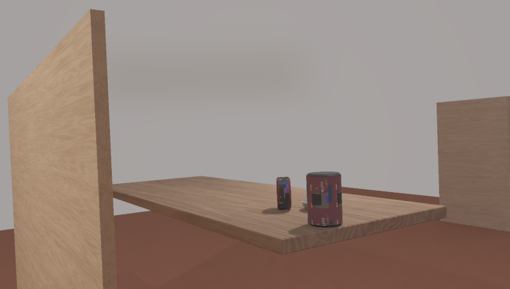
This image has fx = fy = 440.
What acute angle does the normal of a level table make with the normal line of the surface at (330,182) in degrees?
~90°.
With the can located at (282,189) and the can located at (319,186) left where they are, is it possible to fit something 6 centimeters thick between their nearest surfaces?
Yes.
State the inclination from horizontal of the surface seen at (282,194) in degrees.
~87°.
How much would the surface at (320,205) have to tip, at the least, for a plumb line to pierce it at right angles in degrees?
~90°.
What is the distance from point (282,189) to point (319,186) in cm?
~21 centimeters.
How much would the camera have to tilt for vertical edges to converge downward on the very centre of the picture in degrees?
~89°.
